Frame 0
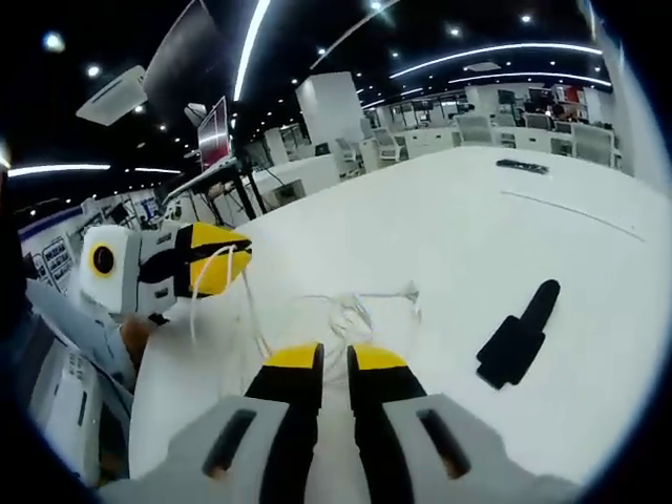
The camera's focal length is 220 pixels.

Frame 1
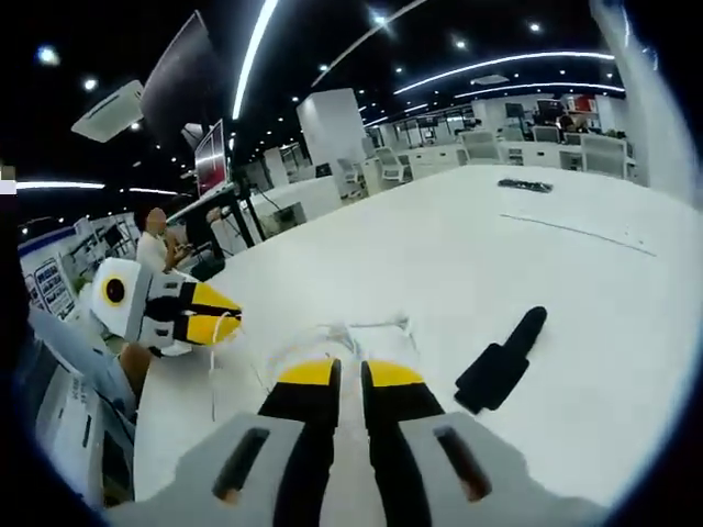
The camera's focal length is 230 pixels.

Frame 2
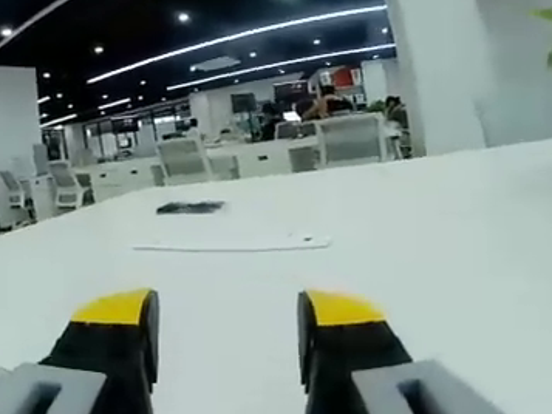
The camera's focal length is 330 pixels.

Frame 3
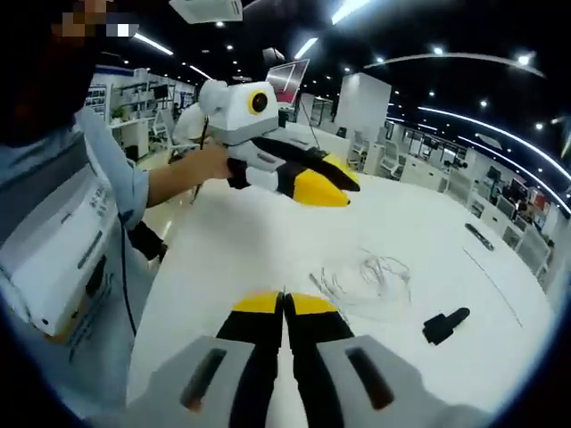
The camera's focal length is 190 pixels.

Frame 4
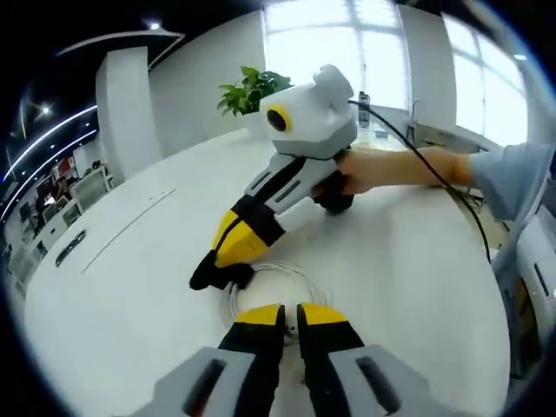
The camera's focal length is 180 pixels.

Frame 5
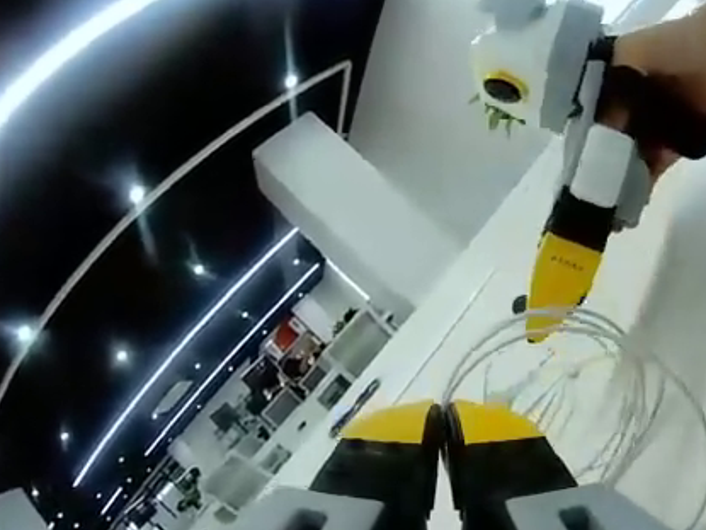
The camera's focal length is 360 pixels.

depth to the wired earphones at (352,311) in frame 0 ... 17.7 centimetres
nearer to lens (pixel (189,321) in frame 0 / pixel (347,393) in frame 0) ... pixel (347,393) in frame 0
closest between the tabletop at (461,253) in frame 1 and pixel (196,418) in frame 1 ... pixel (196,418) in frame 1
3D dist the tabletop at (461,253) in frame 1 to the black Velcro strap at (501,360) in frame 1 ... 16.5 centimetres
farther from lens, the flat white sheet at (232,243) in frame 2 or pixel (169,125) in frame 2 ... pixel (169,125) in frame 2
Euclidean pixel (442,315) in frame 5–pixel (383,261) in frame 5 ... 211.7 centimetres
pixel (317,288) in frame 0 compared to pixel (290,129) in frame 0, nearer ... pixel (317,288) in frame 0
